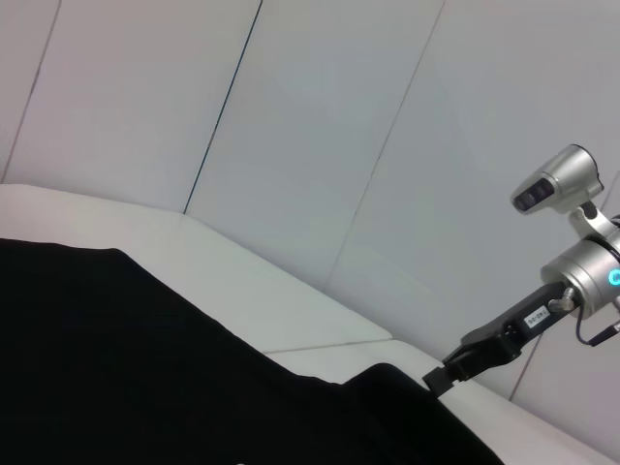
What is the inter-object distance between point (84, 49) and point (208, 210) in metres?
0.396

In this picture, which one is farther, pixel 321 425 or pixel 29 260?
pixel 29 260

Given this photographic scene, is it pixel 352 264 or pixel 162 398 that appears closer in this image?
pixel 162 398

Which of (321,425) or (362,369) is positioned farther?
(362,369)

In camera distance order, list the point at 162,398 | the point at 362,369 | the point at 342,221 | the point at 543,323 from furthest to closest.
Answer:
the point at 342,221 > the point at 362,369 > the point at 543,323 > the point at 162,398

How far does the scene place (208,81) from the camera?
1182mm

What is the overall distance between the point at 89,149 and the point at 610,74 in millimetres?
863

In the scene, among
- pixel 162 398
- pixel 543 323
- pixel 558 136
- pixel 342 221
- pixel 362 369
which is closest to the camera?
pixel 162 398

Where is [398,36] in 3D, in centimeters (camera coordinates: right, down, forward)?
(17.0, -35.9, 106.5)

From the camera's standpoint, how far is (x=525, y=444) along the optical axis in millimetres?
762

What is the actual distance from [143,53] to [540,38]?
2.203 feet

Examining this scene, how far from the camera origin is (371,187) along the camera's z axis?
107.3 cm

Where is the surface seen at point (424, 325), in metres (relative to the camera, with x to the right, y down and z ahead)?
(0.207, 0.153, 1.012)

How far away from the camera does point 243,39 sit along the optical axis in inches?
47.35

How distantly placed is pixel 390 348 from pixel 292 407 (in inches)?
15.47

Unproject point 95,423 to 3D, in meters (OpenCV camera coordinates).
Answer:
(-0.150, 0.136, 0.430)

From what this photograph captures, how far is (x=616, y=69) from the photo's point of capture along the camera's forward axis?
0.890 metres

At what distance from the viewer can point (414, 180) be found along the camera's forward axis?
1.035 metres

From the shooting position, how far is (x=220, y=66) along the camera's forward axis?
3.891ft

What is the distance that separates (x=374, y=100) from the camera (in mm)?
1080

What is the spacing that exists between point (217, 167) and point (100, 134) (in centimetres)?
25.3

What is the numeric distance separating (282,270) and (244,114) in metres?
0.333

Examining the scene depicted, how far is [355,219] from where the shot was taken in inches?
42.77
